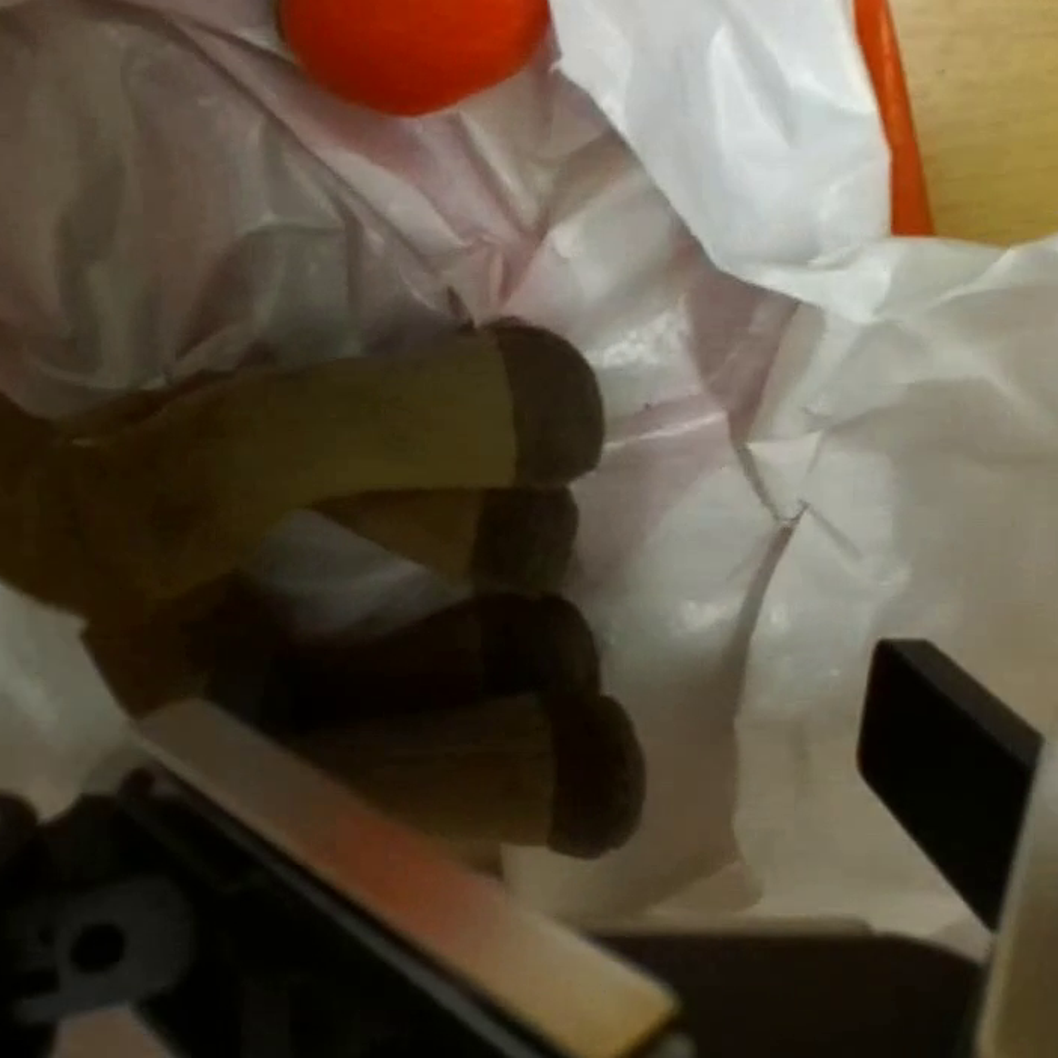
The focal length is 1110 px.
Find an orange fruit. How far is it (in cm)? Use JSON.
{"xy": [403, 38], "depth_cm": 17.5}
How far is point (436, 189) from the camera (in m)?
0.210
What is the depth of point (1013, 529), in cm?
21.4
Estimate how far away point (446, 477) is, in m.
0.192
